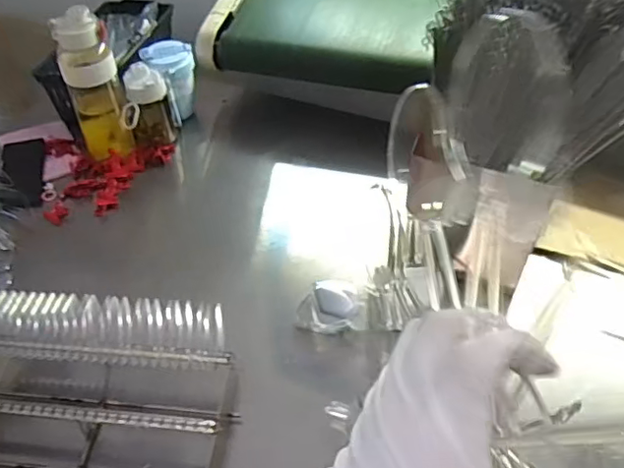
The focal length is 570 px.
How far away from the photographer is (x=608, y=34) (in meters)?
0.525

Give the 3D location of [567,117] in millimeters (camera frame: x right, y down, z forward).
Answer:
(240, -110, 575)

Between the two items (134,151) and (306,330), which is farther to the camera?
(134,151)

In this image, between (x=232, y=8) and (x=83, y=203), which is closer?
(x=83, y=203)

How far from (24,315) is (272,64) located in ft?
2.019

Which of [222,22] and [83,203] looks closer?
[83,203]

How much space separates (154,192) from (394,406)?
91.0 centimetres

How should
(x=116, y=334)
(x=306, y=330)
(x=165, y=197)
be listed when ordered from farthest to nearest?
(x=165, y=197)
(x=306, y=330)
(x=116, y=334)

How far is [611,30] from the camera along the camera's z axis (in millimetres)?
520

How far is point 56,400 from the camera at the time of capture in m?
0.647

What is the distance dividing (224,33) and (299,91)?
0.172 meters

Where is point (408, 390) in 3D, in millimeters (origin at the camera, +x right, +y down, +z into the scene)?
(41, 68, 250)

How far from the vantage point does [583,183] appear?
0.976 metres

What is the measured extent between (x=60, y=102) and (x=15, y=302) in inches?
20.41

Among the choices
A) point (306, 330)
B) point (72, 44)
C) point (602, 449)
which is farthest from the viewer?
point (72, 44)

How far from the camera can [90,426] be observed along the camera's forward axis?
24.66 inches

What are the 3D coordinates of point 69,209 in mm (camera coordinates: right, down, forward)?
(-406, -40, 929)

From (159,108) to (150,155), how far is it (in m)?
0.085

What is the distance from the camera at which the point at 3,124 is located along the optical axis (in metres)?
1.372

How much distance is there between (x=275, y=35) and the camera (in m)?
1.052

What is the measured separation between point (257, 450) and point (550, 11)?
2.811 feet

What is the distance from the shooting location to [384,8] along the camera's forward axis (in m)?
1.062

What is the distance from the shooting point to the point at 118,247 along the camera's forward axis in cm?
99.1
